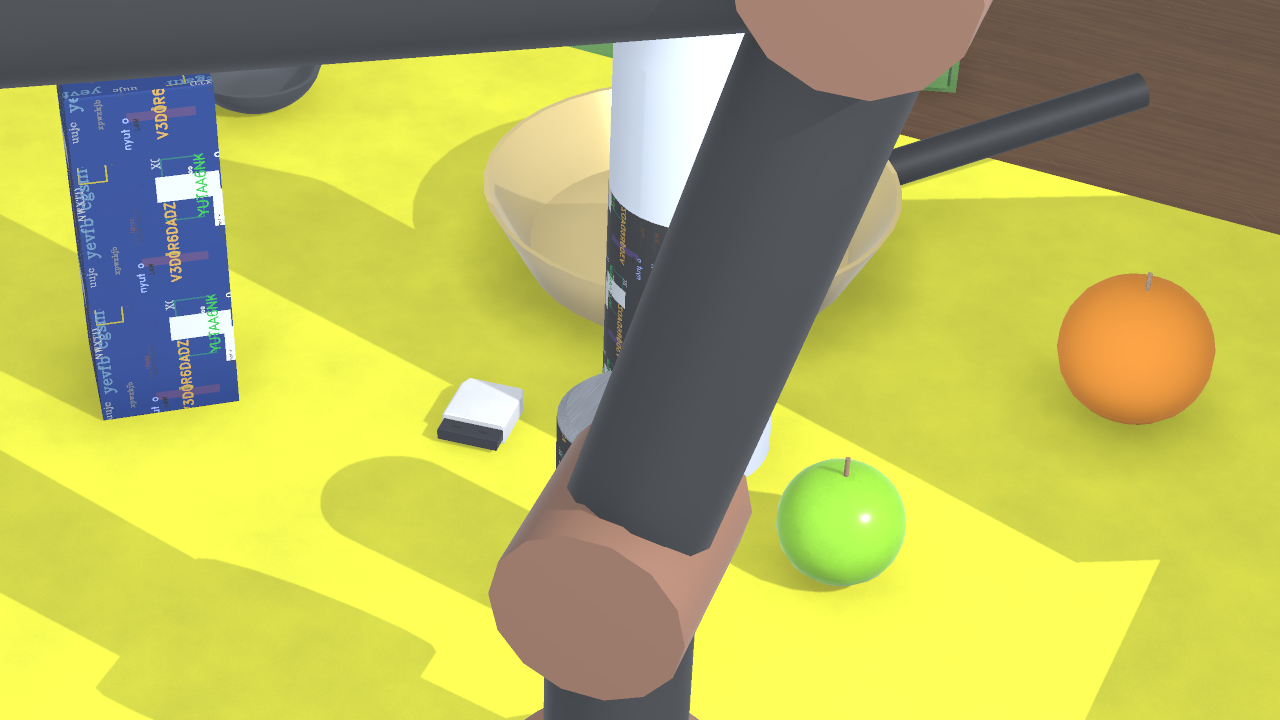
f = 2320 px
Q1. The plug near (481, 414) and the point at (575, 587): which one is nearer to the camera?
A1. point at (575, 587)

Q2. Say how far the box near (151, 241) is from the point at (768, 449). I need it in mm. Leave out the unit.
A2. 330

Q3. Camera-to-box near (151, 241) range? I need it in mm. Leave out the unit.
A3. 1147

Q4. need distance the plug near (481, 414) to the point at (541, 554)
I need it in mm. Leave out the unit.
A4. 352

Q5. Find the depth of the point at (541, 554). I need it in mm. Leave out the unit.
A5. 849

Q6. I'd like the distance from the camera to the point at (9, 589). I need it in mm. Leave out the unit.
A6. 1092

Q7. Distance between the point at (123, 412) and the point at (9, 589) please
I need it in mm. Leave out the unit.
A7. 138

